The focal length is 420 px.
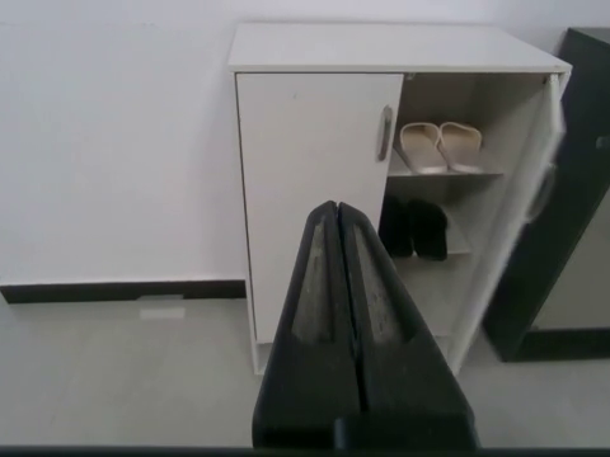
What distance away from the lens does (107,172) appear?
0.81 m

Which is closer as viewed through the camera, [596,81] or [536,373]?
[596,81]

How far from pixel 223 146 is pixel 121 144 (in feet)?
0.62

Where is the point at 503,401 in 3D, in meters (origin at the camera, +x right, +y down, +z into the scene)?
(0.415, 0.363, 0.851)

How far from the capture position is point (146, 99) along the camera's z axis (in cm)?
72.7

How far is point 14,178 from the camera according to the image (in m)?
0.80

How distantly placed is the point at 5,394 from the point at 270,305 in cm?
57.1

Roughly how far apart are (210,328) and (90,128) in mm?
498

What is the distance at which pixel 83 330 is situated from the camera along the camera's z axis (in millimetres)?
940

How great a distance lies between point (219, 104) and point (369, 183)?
0.32 m

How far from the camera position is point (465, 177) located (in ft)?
2.62

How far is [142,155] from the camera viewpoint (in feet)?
2.60

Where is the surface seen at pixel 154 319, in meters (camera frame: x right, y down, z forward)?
(-0.359, 0.217, 0.977)

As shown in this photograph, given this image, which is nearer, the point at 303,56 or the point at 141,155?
the point at 303,56

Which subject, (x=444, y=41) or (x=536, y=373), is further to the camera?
(x=536, y=373)

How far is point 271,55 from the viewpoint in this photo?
20.79 inches

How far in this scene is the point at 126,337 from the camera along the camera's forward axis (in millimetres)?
932
